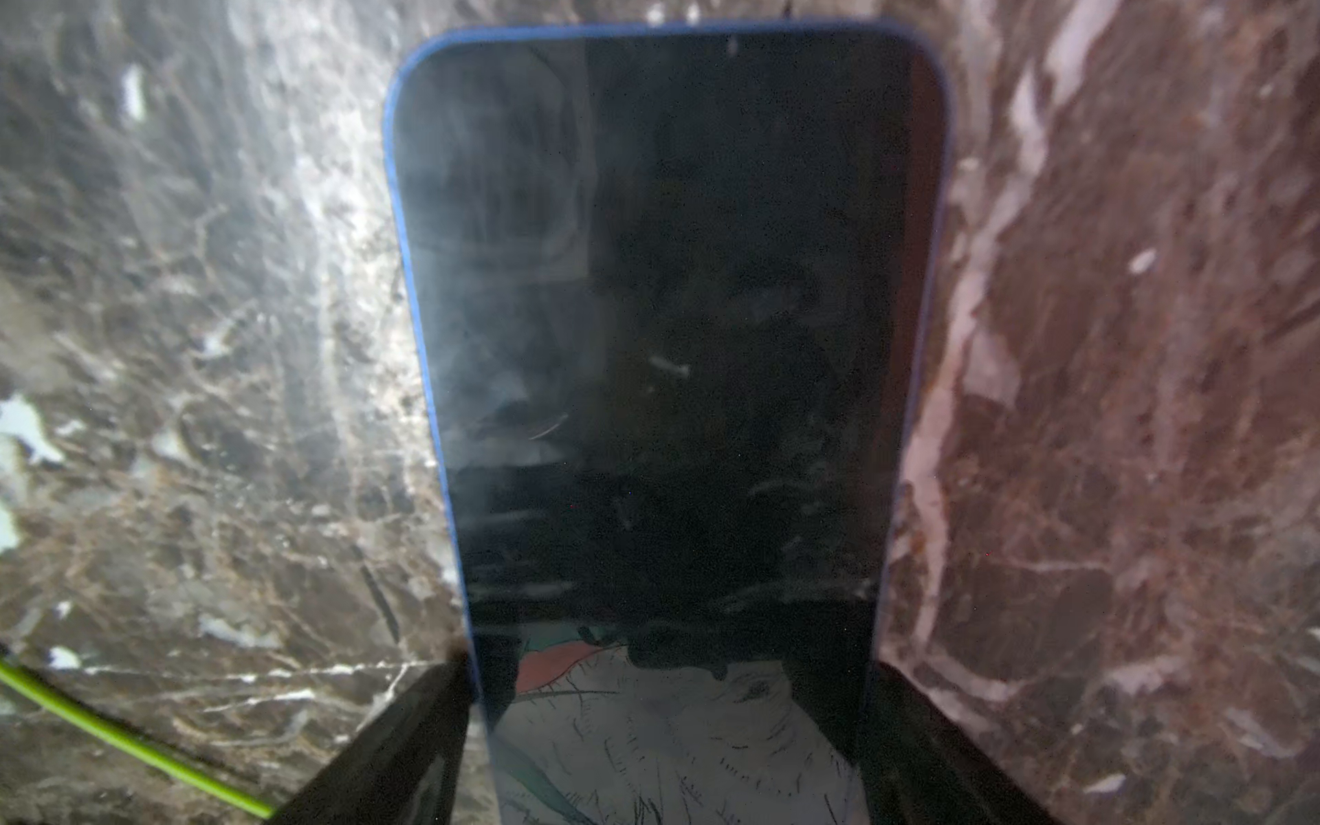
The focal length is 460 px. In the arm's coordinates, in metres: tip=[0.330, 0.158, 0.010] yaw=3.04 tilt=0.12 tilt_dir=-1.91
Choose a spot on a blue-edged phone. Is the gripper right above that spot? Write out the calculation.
Blue-edged phone: pixel (665, 321)
Going straight down, the gripper lands at: (656, 687)
Offset right in the image ≈ 0.001 m
Offset up in the image ≈ 0.069 m
Image right, in the arm's axes = (cos(yaw), sin(yaw)) = (cos(3.04), sin(3.04)) = (-0.995, 0.101)
Image up, in the arm's axes = (-sin(yaw), cos(yaw)) = (-0.101, -0.995)
Move = offset right × image right + offset up × image up = 0.001 × (-0.995, 0.101) + 0.069 × (-0.101, -0.995) = (-0.008, -0.069) m
Target = tip + move = (0.330, 0.158) + (-0.008, -0.069) = (0.322, 0.089) m
Distance to move = √((-0.008)² + (-0.069)²) = 0.069 m
Lined up (within 0.02 m)? 0.069 ≥ 0.02, so no
